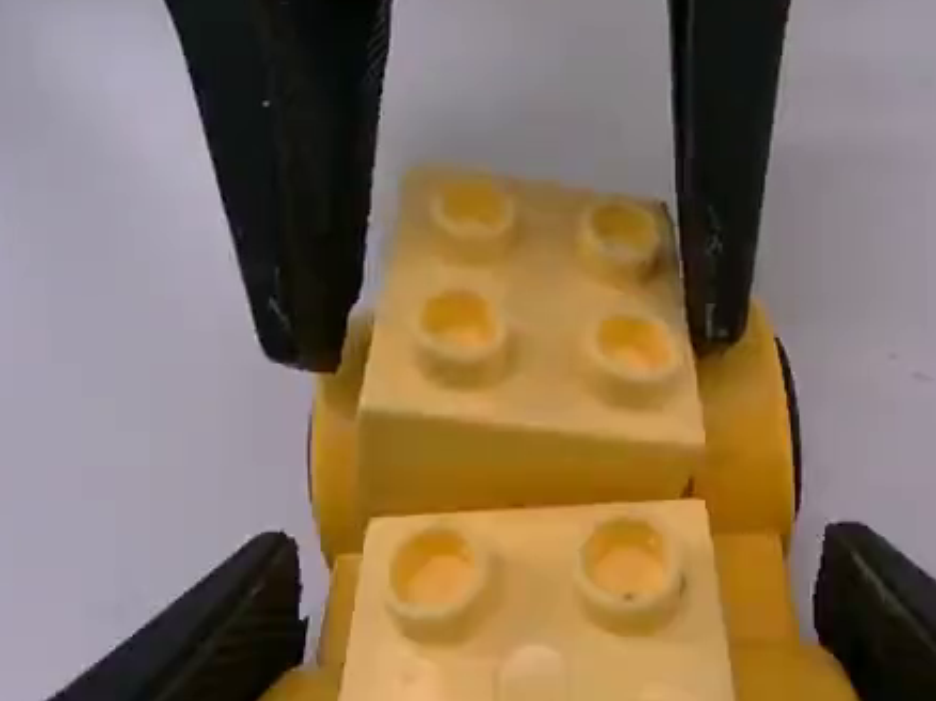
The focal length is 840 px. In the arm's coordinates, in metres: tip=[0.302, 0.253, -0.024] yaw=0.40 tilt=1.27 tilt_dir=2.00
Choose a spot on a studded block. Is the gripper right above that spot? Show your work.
Studded block: pixel (535, 625)
Spot straight below the gripper: (568, 577)
Gap right in the picture ≈ -0.001 m
Gap up in the picture ≈ -0.016 m
Picture right, in the arm's axes = (cos(yaw), sin(yaw)) = (cos(0.40), sin(0.40)) = (0.921, 0.389)
Picture up, in the arm's axes = (-sin(yaw), cos(yaw)) = (-0.389, 0.921)
Move = gap right · picture right + gap up · picture up = -0.001 · (0.921, 0.389) + (-0.016) · (-0.389, 0.921) = (0.005, -0.015) m
Target = tip + move = (0.302, 0.253) + (0.005, -0.015) = (0.307, 0.238) m
Length of the move = √(0.005² + (-0.015)²) = 0.016 m
Lined up (within 0.02 m)? 0.016 < 0.02, so yes
